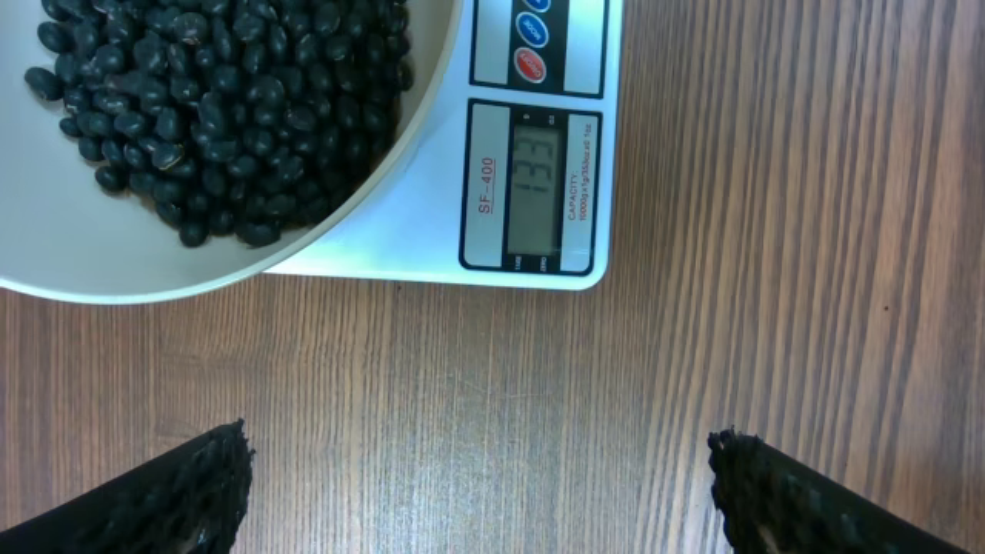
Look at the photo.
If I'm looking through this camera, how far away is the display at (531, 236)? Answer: The display at (531, 236) sits about 20 centimeters away.
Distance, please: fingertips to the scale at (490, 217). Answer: The gap is 12 centimeters.
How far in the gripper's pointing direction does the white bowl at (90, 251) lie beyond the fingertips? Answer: Roughly 6 centimeters ahead of the tips.
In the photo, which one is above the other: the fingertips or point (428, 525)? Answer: The fingertips appear above point (428, 525) in the photo.
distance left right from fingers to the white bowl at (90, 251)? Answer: Around 12 centimeters left.
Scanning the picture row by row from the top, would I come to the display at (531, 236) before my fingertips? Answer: Yes.
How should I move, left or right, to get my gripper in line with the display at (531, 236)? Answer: That's right.
